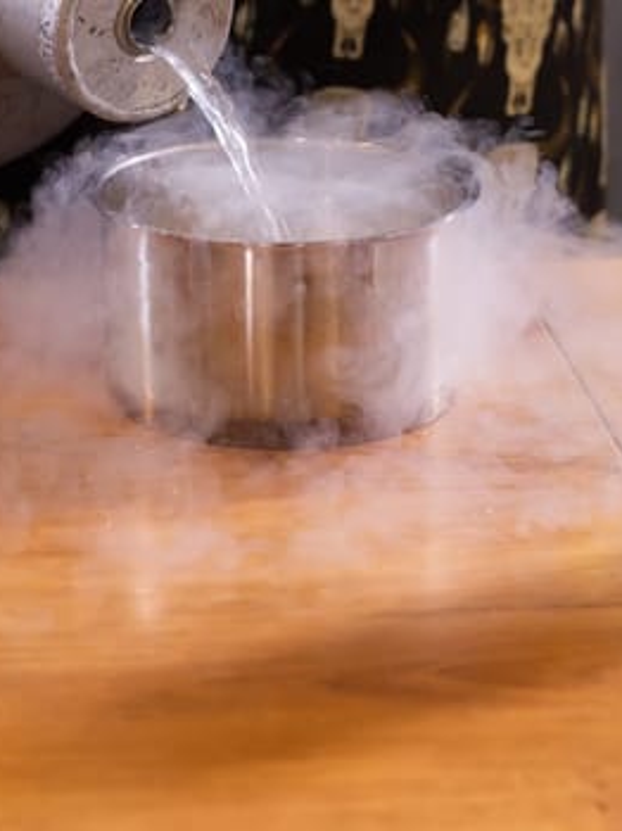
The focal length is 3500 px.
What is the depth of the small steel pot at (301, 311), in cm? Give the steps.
Edge pixels: (96, 199), (464, 201)
Physical span ≈ 17.4 cm
Span in pixels = sqrt((464 - 96)^2 + (201 - 199)^2) = 368 px
Distance = focal length * physical span / span in pixels = 3500 * 17.4 / 368 = 165.5 cm
